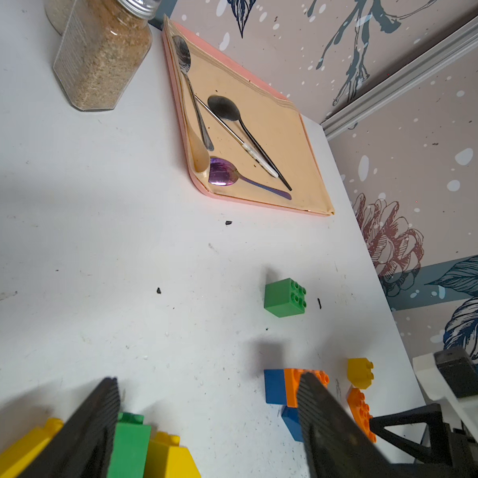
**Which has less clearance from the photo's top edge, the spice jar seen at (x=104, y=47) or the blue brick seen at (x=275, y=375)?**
the spice jar

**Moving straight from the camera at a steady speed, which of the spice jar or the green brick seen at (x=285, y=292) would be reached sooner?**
the spice jar

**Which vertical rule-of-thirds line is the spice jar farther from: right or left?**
right

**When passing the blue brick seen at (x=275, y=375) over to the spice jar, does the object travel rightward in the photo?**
no

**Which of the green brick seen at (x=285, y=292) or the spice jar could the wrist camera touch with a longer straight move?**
the green brick

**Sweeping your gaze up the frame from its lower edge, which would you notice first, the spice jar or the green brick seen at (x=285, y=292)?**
the green brick

